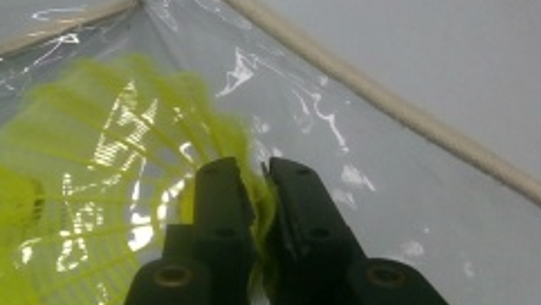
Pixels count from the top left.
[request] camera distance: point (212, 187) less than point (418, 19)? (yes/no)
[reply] yes
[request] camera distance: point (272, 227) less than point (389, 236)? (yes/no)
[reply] yes
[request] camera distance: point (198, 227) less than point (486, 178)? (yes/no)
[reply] yes
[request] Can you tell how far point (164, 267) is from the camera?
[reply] 2.9 inches
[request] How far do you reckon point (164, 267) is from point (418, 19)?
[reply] 14.3 inches
